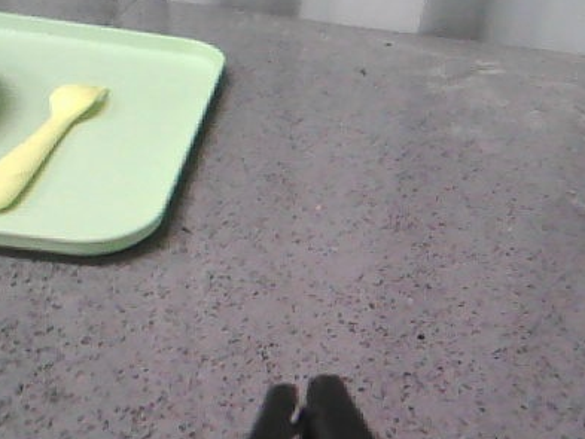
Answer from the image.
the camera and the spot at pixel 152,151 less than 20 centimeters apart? No.
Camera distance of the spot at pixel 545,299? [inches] 13.4 inches.
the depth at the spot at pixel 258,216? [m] 0.375 meters.
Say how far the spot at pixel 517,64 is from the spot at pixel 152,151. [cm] 35.0 centimeters.
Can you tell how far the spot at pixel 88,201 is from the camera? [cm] 36.7 centimeters.
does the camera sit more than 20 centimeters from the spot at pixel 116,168 Yes.
